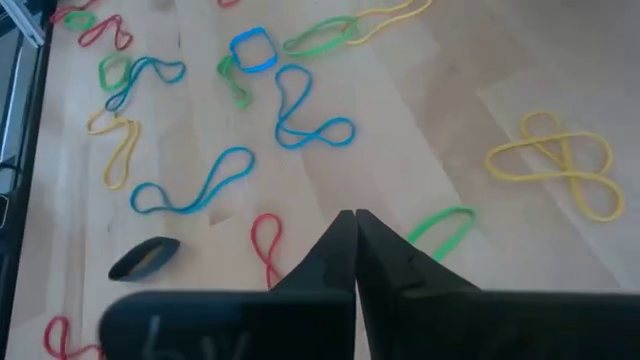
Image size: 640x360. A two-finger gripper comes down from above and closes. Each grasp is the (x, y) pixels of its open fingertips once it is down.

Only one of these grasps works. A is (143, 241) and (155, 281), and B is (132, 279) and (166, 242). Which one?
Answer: A

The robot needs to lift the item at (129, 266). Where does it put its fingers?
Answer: [[130, 240], [171, 283]]

